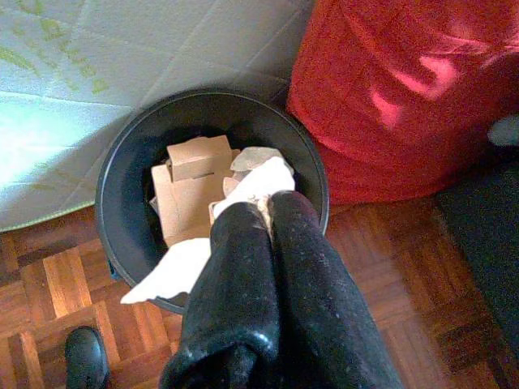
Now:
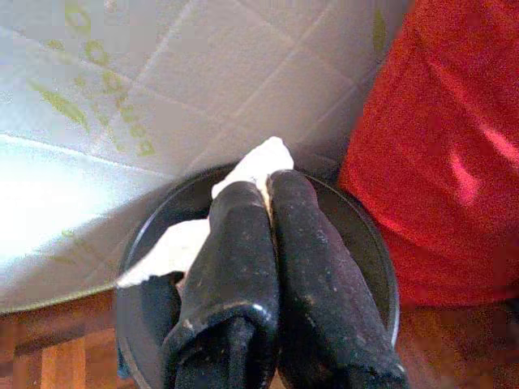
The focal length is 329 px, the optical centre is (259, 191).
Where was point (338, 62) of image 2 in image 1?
out of view
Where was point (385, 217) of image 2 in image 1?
[324, 138]
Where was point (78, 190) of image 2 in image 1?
[41, 128]
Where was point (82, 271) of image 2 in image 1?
[61, 193]
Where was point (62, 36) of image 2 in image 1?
out of view
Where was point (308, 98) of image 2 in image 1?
[253, 25]
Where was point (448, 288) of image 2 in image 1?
[381, 189]
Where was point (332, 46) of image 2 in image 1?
out of view
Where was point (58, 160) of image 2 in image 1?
[15, 104]
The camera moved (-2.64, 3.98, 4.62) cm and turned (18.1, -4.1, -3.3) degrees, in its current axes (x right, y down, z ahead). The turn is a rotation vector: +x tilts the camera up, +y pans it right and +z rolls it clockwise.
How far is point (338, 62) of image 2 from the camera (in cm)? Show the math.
Same point in image 1: out of view, so can't triangulate
Depth ≈ 33.7 cm
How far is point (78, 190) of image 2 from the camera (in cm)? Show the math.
Same point in image 1: (41, 128)
Lens distortion: small
With the camera's turn undone = (41, 128) rotated by (-18.1, 4.1, 3.3) degrees = (77, 222)
Shift in y = 222 − 190 = 32 px
Pixels from centre = 222 − 191 = 31 px
Depth = (focal length × move down − pixels from centre × move ahead) ÷ shift = (329 × 3.98 − 31 × 4.62) ÷ 32 = (1309.42 − 143.22) ÷ 32 = 1166.2 ÷ 32 = 36.4 cm
